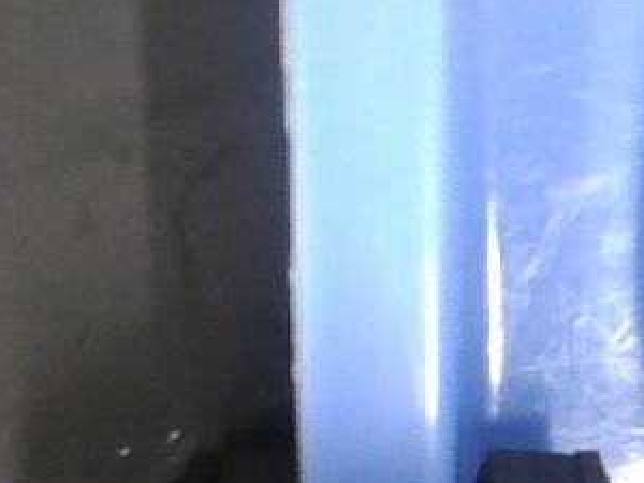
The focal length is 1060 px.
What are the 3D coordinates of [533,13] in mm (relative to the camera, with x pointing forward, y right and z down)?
(116, 23, -25)

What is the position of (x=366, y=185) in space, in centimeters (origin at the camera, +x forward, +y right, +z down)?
(8.7, 0.4, -0.5)

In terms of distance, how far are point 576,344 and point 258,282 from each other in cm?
3.8

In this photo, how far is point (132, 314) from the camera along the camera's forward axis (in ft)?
0.405

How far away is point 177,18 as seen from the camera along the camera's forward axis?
0.120 meters

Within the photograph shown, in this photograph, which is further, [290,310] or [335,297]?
[290,310]

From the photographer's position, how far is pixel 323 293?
88mm

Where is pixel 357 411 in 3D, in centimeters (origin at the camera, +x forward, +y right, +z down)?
(9.0, 0.3, 1.4)

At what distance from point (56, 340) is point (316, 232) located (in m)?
0.048

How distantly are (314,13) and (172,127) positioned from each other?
0.127 ft

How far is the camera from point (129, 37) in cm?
12.0

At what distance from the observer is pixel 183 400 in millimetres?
124

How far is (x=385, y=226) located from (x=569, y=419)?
0.050 m

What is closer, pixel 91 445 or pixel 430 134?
pixel 430 134

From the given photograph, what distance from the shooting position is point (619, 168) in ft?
0.385

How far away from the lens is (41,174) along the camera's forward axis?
0.399 feet

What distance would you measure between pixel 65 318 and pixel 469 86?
0.052 metres

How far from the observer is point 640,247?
0.394ft

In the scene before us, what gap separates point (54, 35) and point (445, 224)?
0.055 metres

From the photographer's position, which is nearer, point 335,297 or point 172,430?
point 335,297

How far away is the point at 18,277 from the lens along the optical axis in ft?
0.403
